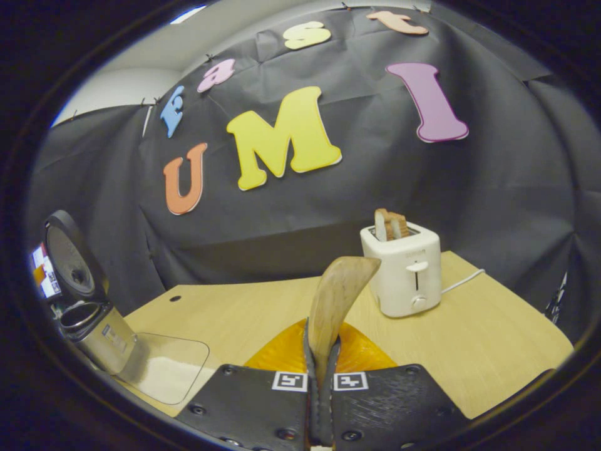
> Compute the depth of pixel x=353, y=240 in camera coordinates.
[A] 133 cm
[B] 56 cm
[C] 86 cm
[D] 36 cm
B
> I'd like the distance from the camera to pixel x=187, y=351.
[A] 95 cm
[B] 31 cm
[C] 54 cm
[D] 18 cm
B
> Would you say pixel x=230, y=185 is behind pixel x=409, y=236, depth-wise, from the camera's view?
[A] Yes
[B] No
A
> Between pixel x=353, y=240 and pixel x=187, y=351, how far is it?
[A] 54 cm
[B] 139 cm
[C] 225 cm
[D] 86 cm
A
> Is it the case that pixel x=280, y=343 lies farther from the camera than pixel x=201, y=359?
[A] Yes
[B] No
B
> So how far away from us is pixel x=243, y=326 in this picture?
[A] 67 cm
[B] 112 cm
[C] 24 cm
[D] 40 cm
D
